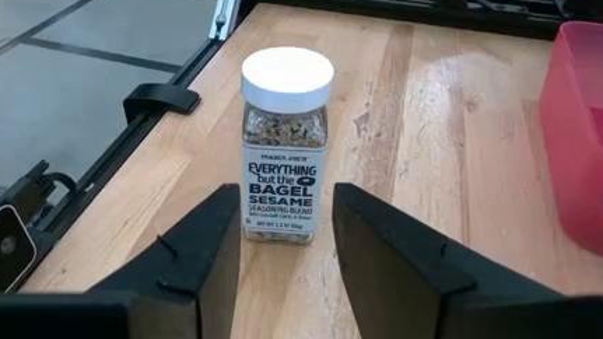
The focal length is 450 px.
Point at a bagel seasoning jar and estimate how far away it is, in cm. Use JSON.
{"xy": [284, 143], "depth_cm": 22.3}
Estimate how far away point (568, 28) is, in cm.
34.7
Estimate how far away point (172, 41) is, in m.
2.234
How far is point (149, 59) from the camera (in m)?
2.095
